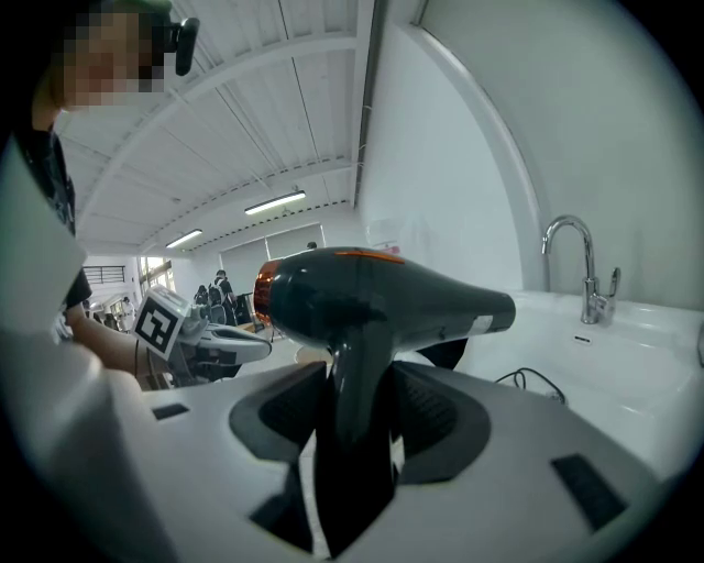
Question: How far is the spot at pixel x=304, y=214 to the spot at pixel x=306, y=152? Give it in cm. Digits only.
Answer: 228.5

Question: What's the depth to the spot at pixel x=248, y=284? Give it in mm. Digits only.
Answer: 4340

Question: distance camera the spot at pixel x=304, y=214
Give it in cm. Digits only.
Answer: 430.3

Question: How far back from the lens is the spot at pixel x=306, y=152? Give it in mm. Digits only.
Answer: 2126

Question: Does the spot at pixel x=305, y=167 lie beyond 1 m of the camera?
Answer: yep

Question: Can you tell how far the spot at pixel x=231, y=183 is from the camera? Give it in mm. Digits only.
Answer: 2213

